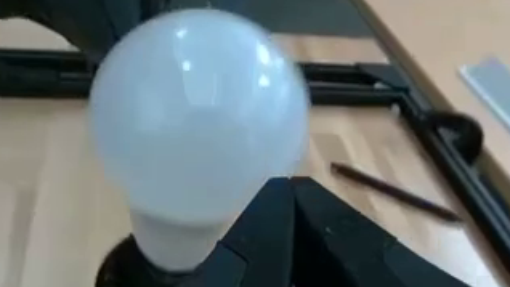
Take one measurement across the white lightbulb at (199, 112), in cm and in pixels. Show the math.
Physical size: about 5.3 cm
Edges: (121, 188), (274, 41)
Size in pixels = sqrt((274 - 121)^2 + (188 - 41)^2) = 212 px
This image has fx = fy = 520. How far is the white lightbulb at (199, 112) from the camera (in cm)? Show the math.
Depth = focal length * physical size / size in pixels = 520 * 5.3 / 212 = 13.0 cm
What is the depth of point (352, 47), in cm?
78.5
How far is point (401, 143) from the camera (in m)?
0.61
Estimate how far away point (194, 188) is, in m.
0.13
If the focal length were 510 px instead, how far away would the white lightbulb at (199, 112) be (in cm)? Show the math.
Depth = focal length * physical size / size in pixels = 510 * 5.3 / 212 = 12.8 cm
